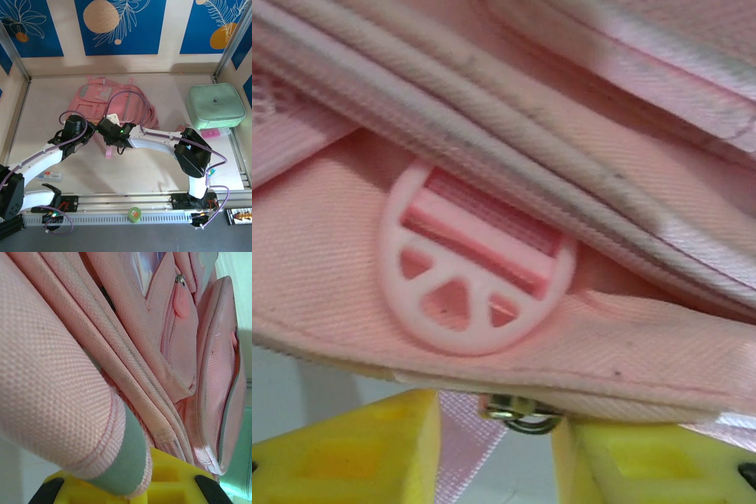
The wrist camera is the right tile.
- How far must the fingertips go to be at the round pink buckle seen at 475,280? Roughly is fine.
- approx. 0.03 m
